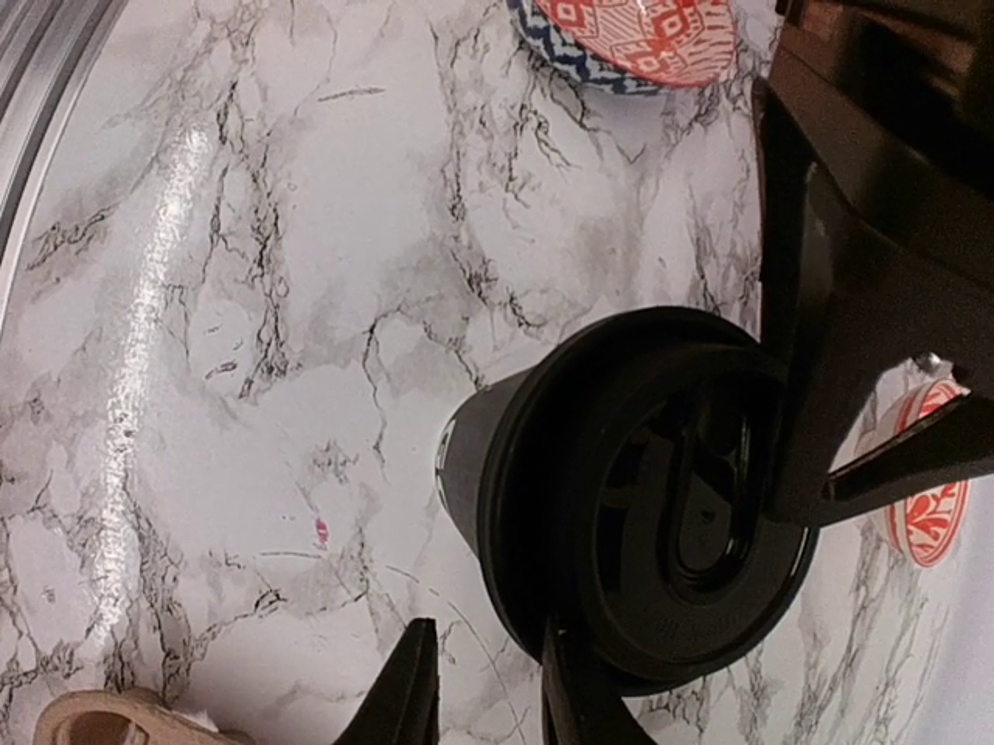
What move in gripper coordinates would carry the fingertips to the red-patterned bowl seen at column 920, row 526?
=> 28.7 cm to the right, then 12.1 cm down, then 12.7 cm forward
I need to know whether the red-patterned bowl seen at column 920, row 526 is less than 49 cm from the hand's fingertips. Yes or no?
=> Yes
